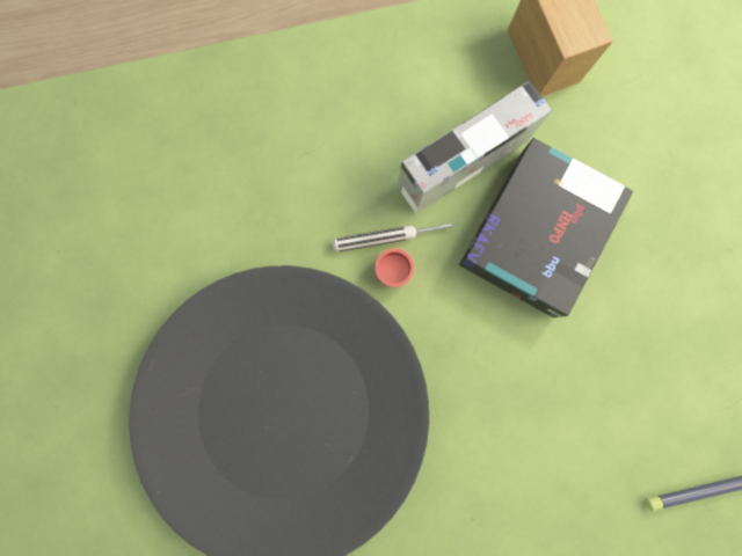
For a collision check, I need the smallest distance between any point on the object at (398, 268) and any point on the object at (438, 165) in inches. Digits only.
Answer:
1.6
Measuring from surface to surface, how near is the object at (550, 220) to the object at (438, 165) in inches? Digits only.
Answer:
0.2
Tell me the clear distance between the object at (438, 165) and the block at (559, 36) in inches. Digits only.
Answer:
1.3
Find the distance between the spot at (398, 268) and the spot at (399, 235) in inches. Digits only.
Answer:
1.2
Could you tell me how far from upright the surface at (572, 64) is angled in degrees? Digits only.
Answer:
0
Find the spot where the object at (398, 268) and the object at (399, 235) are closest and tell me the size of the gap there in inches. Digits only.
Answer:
0.3
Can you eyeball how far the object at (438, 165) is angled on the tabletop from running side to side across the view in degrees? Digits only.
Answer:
33
